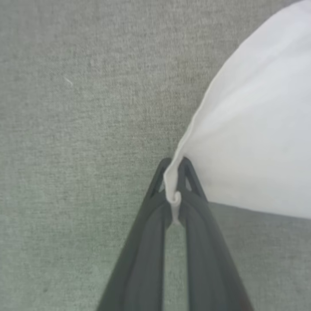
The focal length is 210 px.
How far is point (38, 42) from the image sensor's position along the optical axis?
5.53 inches

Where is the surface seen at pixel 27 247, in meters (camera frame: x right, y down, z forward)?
(-0.079, 0.057, 0.140)

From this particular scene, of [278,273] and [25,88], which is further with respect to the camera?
[25,88]

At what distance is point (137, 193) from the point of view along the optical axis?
0.12 m

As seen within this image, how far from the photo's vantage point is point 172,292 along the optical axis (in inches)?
4.78

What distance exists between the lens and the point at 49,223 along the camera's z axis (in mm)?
136

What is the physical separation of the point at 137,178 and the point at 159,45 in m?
0.08

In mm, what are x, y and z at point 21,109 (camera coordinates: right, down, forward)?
(-83, -29, 141)

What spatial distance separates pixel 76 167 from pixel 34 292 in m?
0.08

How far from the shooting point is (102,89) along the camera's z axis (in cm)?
12.9

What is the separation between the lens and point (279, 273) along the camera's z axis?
110 mm

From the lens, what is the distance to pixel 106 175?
127mm

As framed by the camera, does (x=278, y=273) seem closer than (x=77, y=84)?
Yes

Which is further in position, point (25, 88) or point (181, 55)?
point (25, 88)

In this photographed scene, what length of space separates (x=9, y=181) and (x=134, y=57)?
0.11 m

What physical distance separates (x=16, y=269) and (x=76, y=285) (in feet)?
0.14

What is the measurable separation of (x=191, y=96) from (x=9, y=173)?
122mm

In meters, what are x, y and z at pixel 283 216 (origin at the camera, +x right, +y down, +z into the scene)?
(0.071, 0.034, 0.108)

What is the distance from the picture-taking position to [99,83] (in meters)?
0.13

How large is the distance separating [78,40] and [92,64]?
0.74 inches

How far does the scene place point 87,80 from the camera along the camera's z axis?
13.1 cm
